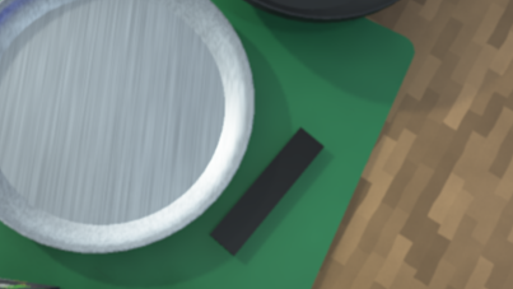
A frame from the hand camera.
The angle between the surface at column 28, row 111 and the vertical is 90°.
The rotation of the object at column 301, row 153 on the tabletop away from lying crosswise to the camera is 50°.
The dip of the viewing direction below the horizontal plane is 76°.
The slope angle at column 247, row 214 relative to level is 0°.
